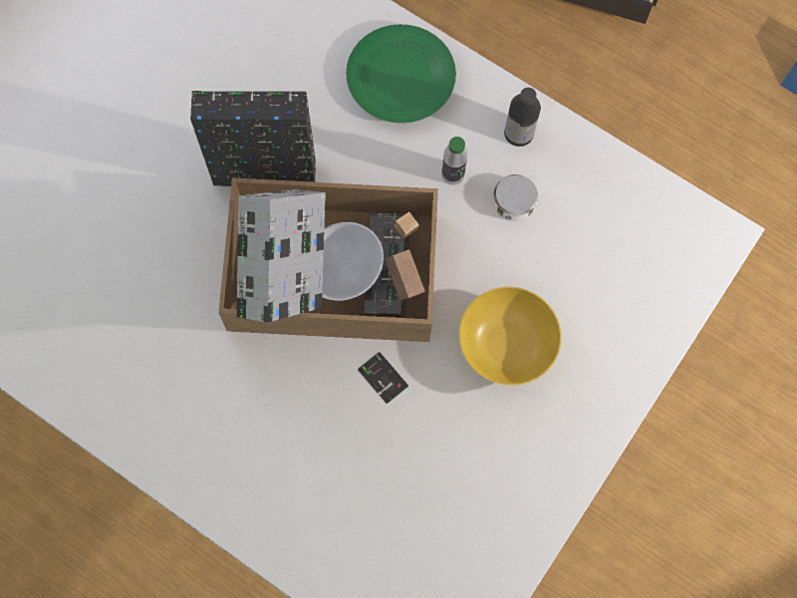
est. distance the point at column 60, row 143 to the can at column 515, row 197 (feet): 3
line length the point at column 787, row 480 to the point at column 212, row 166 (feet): 6
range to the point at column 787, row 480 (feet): 10
